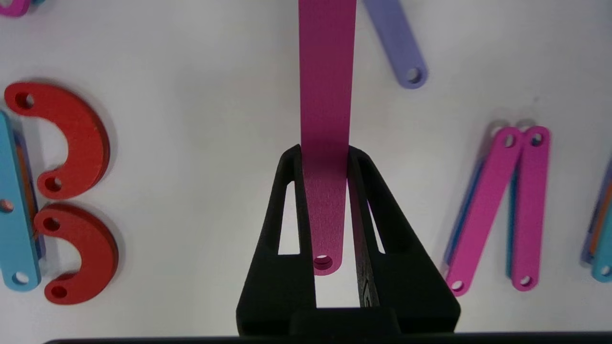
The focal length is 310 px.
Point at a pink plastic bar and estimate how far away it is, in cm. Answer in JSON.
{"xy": [536, 136], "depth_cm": 20.8}
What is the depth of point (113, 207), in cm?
20.4
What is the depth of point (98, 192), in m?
0.20
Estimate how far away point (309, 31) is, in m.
0.10
